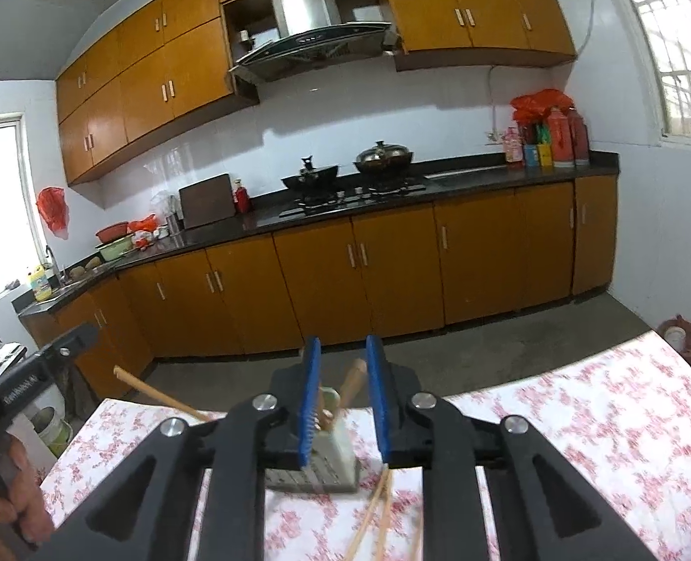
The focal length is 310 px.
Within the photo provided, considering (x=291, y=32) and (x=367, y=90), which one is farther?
(x=367, y=90)

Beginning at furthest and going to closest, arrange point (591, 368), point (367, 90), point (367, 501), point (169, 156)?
1. point (169, 156)
2. point (367, 90)
3. point (591, 368)
4. point (367, 501)

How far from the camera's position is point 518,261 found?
1.35 m

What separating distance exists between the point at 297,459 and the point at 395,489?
32.0 centimetres

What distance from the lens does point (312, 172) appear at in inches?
54.26

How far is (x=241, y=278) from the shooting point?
4.819 feet

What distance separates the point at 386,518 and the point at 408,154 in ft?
4.82

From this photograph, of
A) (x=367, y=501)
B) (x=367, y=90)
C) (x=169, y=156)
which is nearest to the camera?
(x=367, y=501)

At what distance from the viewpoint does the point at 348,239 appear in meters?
1.36

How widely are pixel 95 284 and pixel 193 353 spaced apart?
2.510ft

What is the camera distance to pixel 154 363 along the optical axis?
178.7 cm

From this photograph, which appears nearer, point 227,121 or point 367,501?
point 367,501

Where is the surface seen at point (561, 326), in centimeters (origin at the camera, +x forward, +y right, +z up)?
(130.9, 114.2, -25.6)

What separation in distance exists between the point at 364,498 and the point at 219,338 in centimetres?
154.4

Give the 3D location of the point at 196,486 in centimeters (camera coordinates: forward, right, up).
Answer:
(5.8, -3.8, -5.4)

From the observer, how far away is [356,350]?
5.244 feet

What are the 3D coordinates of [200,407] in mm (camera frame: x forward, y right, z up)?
(1356, -746, -663)

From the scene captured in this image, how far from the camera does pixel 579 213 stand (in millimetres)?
1201

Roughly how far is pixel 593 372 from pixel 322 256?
1.19m

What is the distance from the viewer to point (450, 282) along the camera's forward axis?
142.0cm

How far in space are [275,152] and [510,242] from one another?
144.3cm

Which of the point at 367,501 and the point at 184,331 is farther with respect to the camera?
the point at 184,331

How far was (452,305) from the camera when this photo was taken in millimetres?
1470
